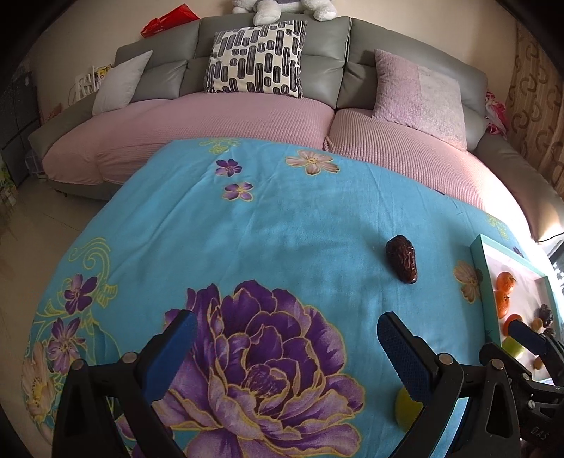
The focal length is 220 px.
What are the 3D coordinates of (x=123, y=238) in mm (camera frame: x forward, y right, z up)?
(203, -192, 12)

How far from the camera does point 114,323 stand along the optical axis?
0.477 feet

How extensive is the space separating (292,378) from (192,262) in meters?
0.141

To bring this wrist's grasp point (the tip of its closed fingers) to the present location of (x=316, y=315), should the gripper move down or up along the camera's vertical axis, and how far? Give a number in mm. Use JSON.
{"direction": "down", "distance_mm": 24}

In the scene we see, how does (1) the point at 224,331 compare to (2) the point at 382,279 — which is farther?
(2) the point at 382,279

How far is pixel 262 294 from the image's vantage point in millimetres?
189

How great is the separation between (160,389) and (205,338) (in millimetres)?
97

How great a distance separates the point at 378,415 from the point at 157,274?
0.779 feet

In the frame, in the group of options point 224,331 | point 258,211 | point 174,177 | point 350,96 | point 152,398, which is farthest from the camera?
point 350,96

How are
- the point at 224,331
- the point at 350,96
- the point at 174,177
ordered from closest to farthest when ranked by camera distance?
the point at 224,331
the point at 174,177
the point at 350,96

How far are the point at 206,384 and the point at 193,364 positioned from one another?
0.019 metres

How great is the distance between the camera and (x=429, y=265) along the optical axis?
0.750ft

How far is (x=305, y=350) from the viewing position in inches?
6.31

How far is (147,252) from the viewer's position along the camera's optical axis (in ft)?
0.653

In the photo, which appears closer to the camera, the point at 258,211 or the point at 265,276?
the point at 265,276

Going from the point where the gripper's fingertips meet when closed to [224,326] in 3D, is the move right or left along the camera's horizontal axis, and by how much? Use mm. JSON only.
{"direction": "left", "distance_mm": 50}

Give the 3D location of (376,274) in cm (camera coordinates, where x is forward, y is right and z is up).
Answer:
(21.5, 9.7, -2.8)

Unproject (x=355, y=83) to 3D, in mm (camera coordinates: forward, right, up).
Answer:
(680, 294, 694)

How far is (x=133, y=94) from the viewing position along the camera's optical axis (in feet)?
2.426

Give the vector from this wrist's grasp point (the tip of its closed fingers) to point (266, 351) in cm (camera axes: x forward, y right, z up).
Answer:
(2.6, -1.5, -4.6)

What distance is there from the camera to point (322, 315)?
0.598 feet

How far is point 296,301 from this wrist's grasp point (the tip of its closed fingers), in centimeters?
6.0

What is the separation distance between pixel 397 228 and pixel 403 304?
11.4 cm

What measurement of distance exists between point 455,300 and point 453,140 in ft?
2.313

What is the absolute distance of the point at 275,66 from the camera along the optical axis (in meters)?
0.579

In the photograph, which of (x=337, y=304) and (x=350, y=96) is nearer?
(x=337, y=304)

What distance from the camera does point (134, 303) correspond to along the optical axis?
0.531 ft
